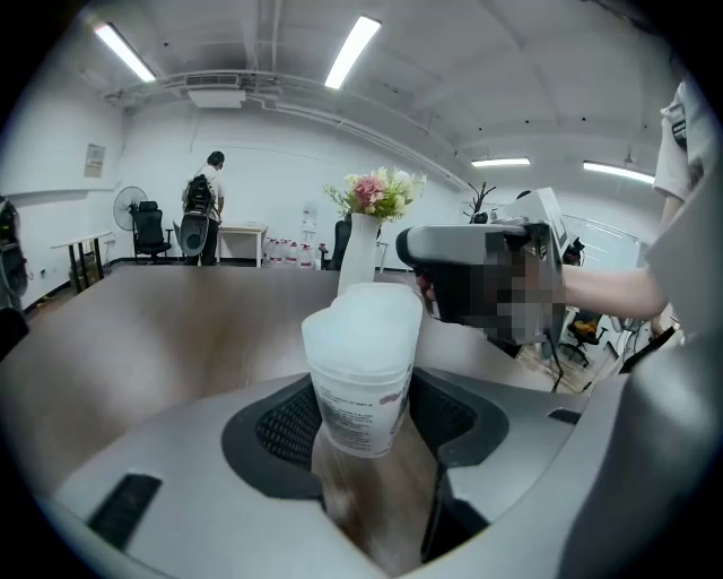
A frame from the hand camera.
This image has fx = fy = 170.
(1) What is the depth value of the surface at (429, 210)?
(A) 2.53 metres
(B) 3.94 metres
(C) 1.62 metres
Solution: B
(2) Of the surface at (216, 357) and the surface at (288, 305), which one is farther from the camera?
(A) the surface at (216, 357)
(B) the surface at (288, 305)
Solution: B
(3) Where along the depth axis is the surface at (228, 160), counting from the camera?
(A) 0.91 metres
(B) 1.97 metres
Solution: B
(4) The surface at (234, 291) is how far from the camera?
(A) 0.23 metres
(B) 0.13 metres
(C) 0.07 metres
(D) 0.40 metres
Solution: D
